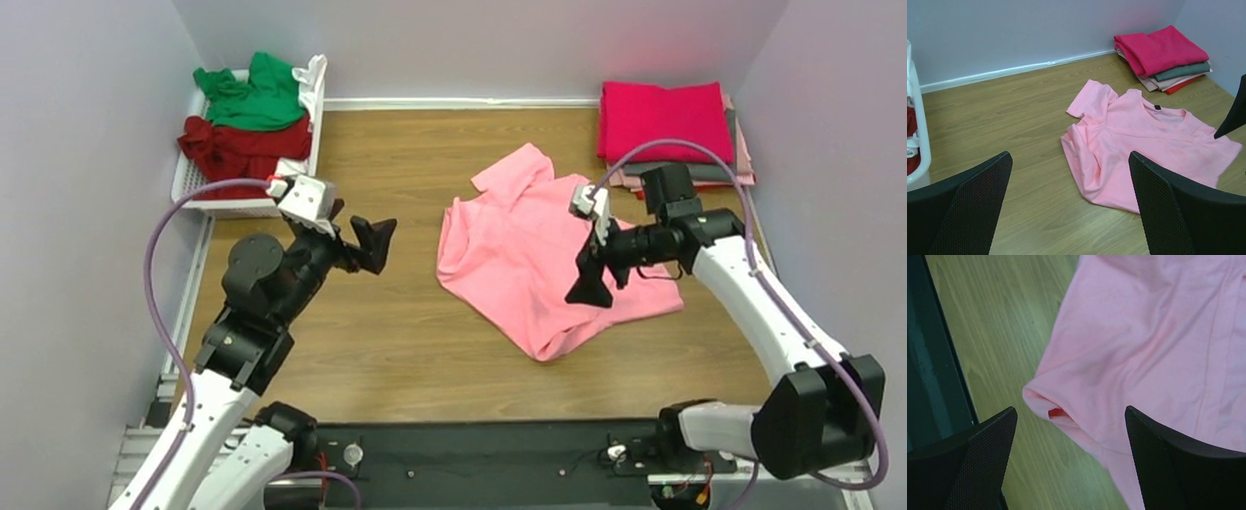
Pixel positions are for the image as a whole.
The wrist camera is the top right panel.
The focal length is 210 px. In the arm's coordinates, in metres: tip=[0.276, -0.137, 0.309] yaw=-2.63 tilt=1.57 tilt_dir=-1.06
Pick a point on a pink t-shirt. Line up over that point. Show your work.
Pink t-shirt: at (1145, 142)
Spot straight below the gripper: (1055, 244)
Offset right in the picture ≈ 0.217 m
Offset up in the picture ≈ 0.239 m
Picture right, in the arm's axes = (cos(yaw), sin(yaw)) = (cos(-2.63), sin(-2.63)) = (-0.872, -0.490)
Picture up, in the arm's axes = (-sin(yaw), cos(yaw)) = (0.490, -0.872)
Move = offset right · picture right + offset up · picture up = 0.217 · (-0.872, -0.490) + 0.239 · (0.490, -0.872) = (-0.072, -0.315) m
Goal = tip + move = (0.276, -0.137) + (-0.072, -0.315) = (0.204, -0.452) m
Distance to move = √((-0.072)² + (-0.315)²) = 0.323 m
Already lined up (within 0.02 m)? 0.323 ≥ 0.02, so no
